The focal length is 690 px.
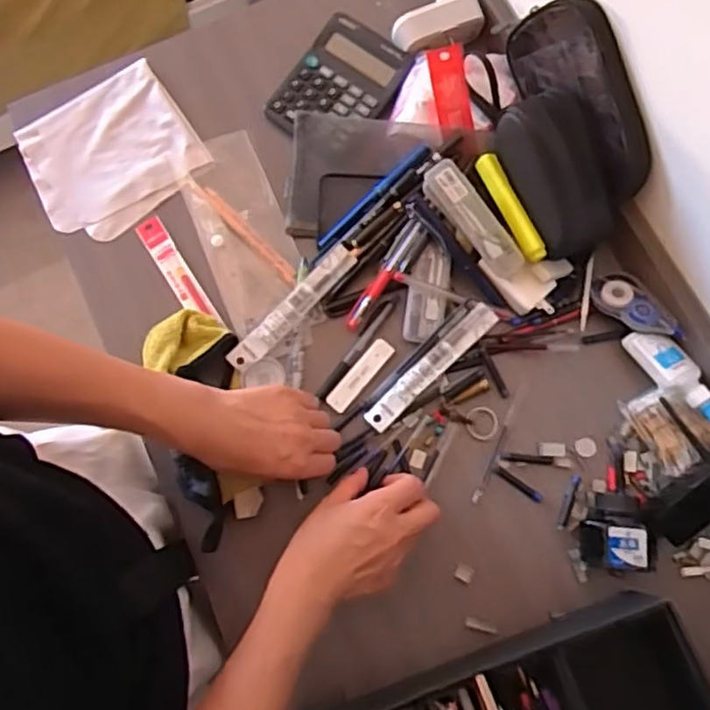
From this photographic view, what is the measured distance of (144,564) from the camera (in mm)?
463

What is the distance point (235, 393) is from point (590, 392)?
0.329 m

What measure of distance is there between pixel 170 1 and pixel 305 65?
0.741 m

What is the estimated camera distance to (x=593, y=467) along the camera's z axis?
630 millimetres

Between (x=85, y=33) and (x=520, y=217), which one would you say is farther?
(x=85, y=33)

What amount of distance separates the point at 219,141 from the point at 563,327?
15.23 inches

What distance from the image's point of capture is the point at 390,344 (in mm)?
647

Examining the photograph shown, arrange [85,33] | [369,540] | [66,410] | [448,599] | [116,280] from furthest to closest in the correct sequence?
[116,280] → [85,33] → [448,599] → [369,540] → [66,410]

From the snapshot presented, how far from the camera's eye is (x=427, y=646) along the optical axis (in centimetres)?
59.7

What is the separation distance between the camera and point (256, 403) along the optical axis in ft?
1.810

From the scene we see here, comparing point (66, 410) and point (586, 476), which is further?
point (586, 476)

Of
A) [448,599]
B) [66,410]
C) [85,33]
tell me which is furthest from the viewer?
[85,33]

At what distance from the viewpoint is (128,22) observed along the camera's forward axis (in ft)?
4.134

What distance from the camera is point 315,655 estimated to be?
0.598 meters

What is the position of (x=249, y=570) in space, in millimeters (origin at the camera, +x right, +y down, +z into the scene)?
(-90, 184, 596)

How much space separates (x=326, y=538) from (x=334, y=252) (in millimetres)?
264

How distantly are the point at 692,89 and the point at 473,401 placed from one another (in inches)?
13.36

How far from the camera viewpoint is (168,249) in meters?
0.666

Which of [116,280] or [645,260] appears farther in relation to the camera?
[116,280]

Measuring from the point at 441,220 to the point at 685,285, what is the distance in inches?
9.05

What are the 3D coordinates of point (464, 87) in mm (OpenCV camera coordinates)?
(102, -251, 633)

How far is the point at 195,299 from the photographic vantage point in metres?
0.651

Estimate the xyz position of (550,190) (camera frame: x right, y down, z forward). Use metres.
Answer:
(0.172, -0.146, 0.604)
